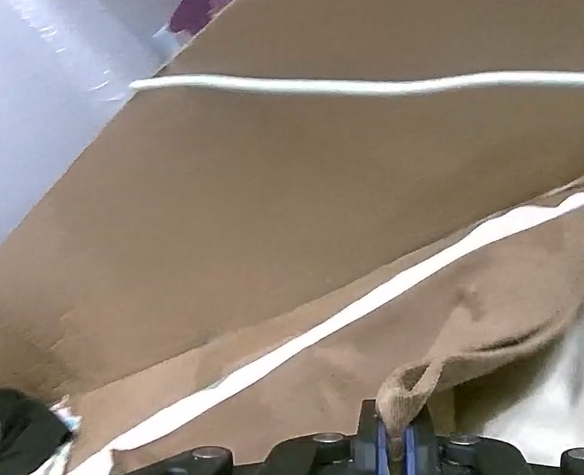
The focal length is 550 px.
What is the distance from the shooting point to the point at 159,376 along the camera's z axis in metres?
0.596

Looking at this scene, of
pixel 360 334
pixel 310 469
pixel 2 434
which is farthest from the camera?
pixel 2 434

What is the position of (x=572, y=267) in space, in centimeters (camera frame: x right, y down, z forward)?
(12.5, 1.2, 22.7)

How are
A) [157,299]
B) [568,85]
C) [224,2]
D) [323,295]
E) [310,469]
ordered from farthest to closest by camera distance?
[157,299] → [323,295] → [224,2] → [568,85] → [310,469]

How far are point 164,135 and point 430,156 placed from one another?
192 millimetres

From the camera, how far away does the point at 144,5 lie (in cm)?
54.0

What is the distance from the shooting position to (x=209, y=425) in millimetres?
391

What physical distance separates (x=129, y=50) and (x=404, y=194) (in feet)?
1.015

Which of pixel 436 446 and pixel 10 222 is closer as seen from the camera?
pixel 436 446

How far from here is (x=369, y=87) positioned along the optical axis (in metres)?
0.284

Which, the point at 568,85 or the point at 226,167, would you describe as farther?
the point at 226,167

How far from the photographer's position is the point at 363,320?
34.5cm

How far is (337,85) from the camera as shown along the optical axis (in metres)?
0.299

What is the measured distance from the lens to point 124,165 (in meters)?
0.434

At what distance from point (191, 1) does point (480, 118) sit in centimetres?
22.9

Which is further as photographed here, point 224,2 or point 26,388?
point 26,388

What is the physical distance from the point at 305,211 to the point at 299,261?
0.176 ft

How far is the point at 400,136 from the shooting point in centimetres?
33.8

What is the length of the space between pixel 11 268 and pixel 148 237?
230 millimetres

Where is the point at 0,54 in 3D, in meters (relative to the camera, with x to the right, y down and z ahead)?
(-0.287, -0.175, 0.460)

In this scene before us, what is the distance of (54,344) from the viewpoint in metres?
0.674

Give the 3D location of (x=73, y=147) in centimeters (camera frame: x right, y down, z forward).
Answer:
(-21.6, -8.9, 50.9)

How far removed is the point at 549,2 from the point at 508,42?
0.033 m
